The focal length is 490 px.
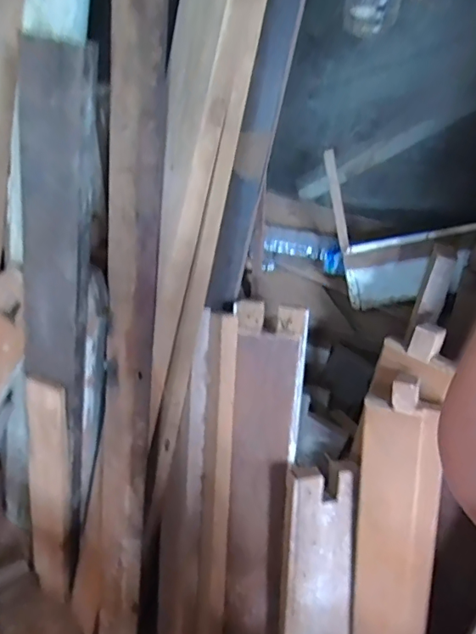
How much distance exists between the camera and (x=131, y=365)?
0.88m

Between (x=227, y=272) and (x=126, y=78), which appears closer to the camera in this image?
(x=126, y=78)

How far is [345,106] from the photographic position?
3.285 ft

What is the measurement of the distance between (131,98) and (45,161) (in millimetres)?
166

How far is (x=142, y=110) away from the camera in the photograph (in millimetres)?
758

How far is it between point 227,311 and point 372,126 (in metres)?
0.48

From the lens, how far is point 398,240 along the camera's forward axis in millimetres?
1010

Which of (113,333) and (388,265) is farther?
(388,265)

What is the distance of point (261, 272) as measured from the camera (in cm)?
113.1

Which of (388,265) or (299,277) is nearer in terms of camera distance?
(388,265)

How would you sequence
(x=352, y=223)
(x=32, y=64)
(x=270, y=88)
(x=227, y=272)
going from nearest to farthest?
(x=32, y=64) → (x=270, y=88) → (x=227, y=272) → (x=352, y=223)

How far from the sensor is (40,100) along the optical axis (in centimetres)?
72.1

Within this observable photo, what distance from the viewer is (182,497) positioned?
3.268 ft

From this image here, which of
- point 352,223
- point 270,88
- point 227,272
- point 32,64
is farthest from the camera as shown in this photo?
point 352,223

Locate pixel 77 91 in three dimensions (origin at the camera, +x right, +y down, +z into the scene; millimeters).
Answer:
(-229, -322, 705)

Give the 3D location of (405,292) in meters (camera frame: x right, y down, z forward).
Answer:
(0.361, -0.053, 1.064)

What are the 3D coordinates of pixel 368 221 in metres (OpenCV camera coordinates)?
(0.302, -0.220, 1.140)

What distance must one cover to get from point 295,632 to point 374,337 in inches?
24.42

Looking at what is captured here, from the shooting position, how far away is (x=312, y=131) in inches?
41.40

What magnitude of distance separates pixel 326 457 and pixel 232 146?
621mm

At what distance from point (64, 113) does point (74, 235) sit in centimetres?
18.6

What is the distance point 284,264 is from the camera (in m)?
1.16

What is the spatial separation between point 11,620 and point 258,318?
96.2 cm
